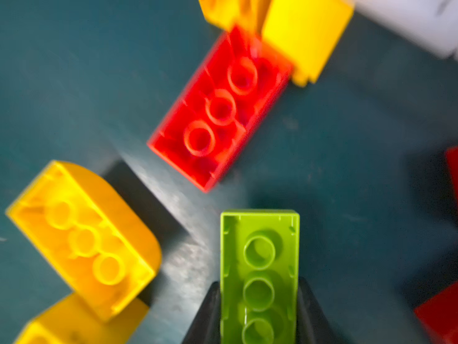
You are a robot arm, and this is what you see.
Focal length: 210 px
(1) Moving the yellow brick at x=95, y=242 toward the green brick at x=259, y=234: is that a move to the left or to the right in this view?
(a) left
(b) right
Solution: b
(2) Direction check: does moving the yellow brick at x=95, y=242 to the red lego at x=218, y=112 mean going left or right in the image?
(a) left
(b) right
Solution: b
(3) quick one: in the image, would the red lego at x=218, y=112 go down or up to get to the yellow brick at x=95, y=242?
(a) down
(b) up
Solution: a
